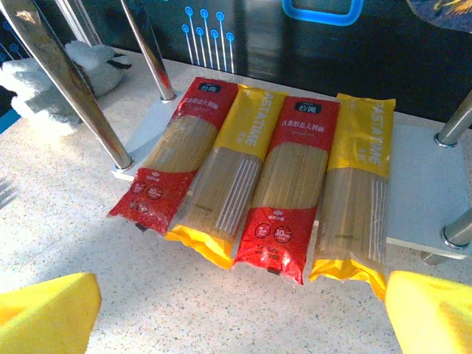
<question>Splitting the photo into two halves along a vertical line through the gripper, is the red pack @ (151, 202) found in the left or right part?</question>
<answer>left</answer>
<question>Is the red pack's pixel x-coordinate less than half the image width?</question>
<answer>yes</answer>
